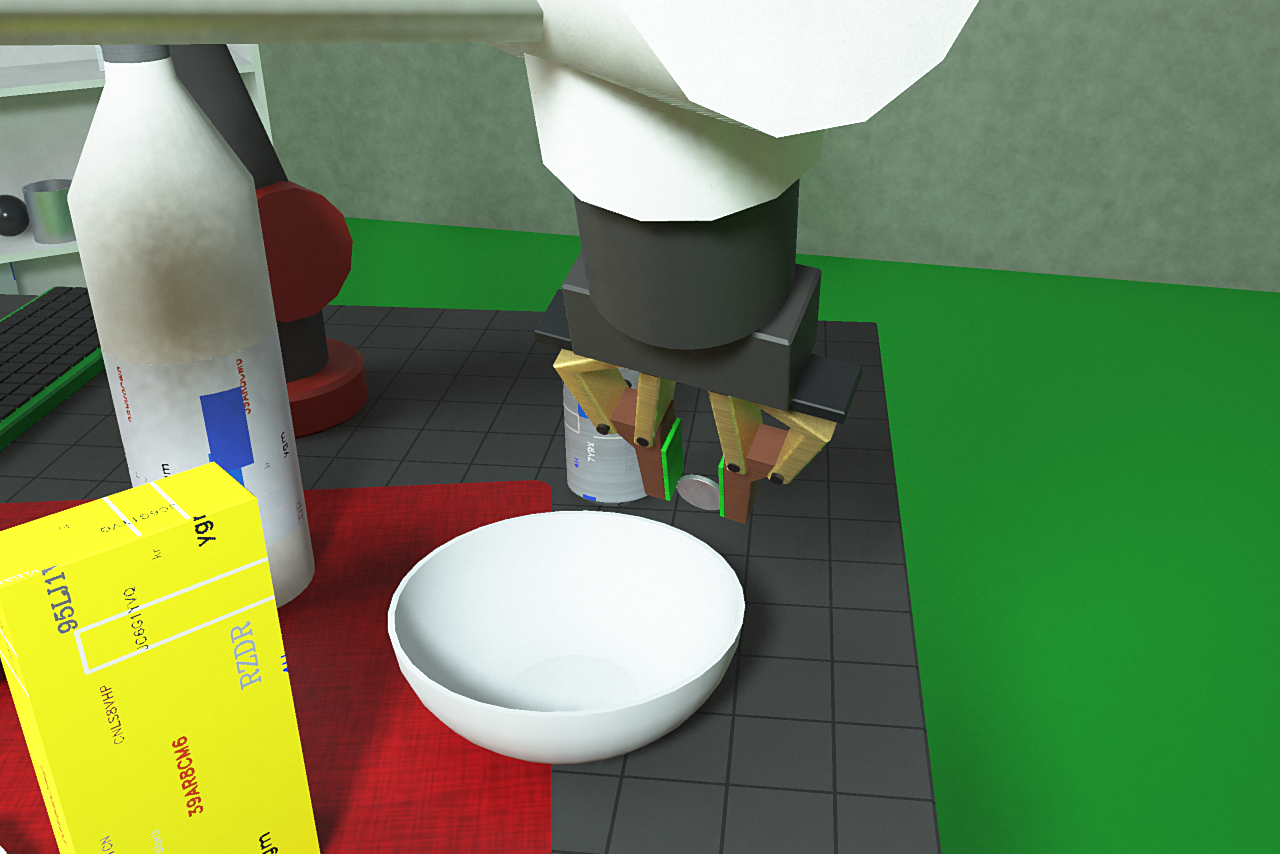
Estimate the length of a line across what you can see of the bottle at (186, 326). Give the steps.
Real span ≈ 8.5 cm
Endpoints: (100, 340), (274, 312)
Span in the image = √((274 - 100)² + (340 - 312)²) = 176 px
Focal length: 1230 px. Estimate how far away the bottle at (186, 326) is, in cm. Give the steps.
Depth = focal length · real span / span in the image = 1230 · 8.5 / 176 = 59.4 cm
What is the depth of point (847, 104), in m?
0.237
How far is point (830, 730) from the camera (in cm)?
59.0
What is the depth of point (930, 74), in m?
3.729
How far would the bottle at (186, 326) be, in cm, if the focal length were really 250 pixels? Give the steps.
Depth = focal length · real span / span in the image = 250 · 8.5 / 176 = 12.1 cm
